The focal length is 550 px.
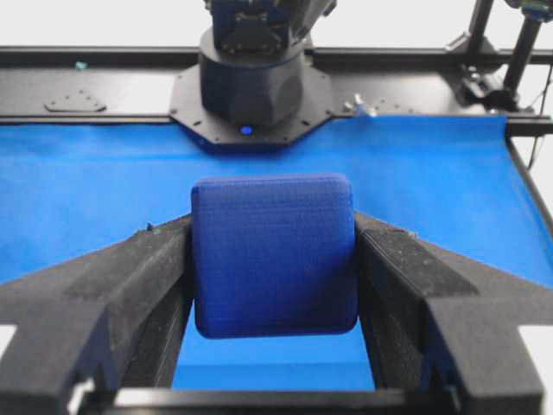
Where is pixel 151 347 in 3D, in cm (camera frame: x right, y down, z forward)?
(-2.7, 3.4, 13.0)

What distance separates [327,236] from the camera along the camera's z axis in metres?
0.143

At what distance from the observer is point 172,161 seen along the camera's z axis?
2.084 ft

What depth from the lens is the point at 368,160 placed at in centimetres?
64.1

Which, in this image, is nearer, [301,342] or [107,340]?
[107,340]

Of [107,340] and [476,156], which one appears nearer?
[107,340]

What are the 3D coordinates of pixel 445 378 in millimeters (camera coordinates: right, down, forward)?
(29, 29, 90)

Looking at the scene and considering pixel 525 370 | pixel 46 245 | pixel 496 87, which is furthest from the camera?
pixel 496 87

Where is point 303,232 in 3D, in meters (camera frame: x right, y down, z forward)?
(0.009, 0.007, 0.143)

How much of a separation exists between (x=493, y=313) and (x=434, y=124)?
609mm

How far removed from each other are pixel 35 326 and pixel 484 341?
7.3 centimetres

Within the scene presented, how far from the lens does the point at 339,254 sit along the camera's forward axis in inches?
5.64

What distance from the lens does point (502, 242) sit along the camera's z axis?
1.828ft

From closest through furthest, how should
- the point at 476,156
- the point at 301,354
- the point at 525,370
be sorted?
the point at 525,370 → the point at 301,354 → the point at 476,156

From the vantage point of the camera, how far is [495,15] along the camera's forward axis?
900 millimetres

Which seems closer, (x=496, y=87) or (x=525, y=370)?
(x=525, y=370)

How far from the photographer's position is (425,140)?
66.2 centimetres

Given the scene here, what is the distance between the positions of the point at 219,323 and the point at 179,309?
0.011 metres

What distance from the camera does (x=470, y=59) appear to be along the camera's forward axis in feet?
2.612

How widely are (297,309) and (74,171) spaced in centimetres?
53.4

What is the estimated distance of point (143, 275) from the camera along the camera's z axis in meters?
0.114

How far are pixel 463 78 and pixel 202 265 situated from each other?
2.363ft

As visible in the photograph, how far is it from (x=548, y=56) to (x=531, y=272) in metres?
0.425
